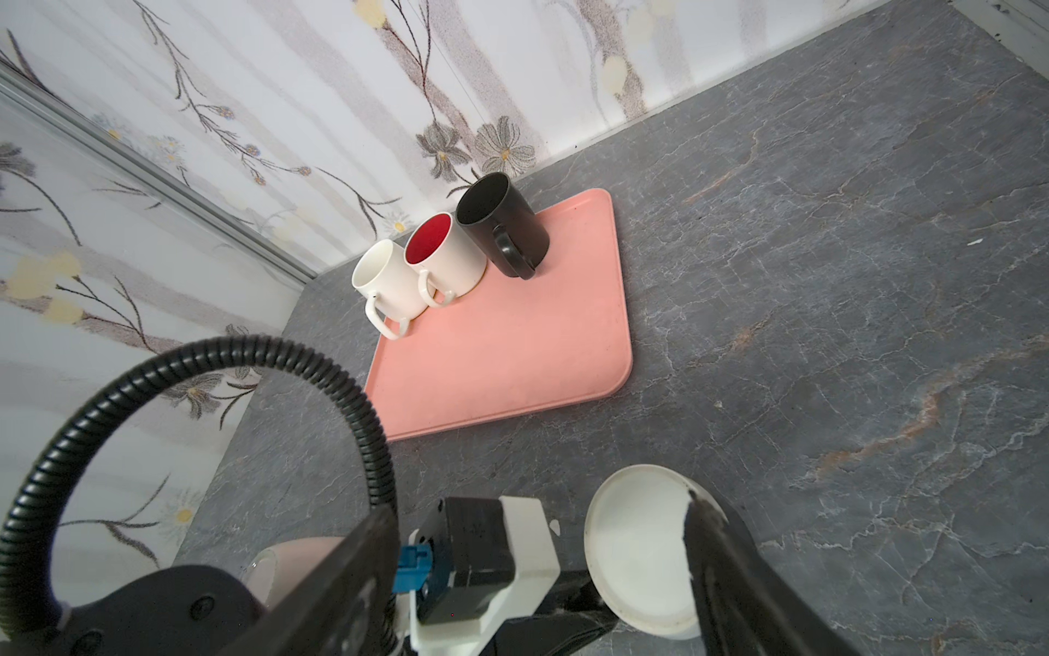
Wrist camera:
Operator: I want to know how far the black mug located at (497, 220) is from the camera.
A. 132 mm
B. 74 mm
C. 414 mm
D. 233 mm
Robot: C
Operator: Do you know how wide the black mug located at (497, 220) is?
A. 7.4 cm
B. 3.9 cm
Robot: A
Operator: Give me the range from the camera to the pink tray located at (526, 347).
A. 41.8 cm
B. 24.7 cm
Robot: A
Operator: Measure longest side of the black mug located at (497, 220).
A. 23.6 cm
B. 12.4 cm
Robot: B
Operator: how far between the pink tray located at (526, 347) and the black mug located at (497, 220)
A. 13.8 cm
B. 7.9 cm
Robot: A
